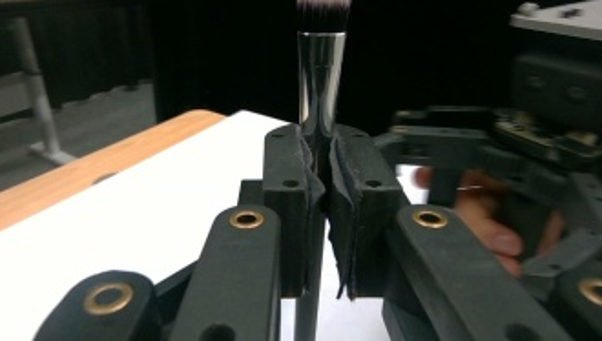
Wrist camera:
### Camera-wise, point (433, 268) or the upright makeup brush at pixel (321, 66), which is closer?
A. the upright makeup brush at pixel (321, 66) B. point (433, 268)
B.

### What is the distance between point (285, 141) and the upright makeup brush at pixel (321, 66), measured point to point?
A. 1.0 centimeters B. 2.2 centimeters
B.

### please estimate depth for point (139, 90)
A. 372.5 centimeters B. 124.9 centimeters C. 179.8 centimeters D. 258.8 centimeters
D.

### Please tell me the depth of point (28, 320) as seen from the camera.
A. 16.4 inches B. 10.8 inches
B.

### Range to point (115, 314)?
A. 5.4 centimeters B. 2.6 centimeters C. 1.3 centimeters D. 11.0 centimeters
A.

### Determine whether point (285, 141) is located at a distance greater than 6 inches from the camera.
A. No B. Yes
A.

